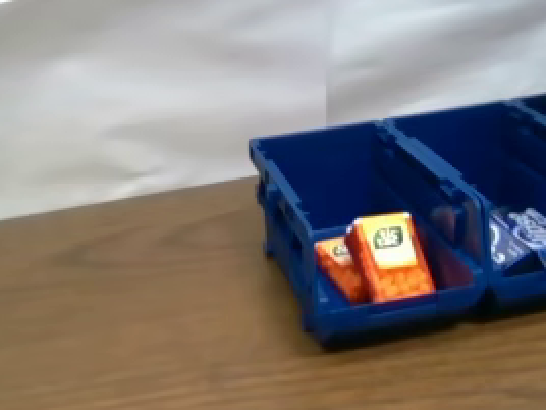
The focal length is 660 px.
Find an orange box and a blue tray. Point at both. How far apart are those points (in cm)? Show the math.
Orange box: at (384, 245), depth ≈ 39.5 cm
Blue tray: at (542, 145), depth ≈ 44.6 cm
Gap in the image plane ≈ 14.2 cm
Depth gap = 44.6 - 39.5 = 5.1 cm
Total distance = √(gap in the image plane² + depth gap²) = √(14.2² + 5.1²) = 15.1 cm
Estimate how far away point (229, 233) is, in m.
0.540
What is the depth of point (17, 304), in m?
0.482
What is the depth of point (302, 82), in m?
0.591
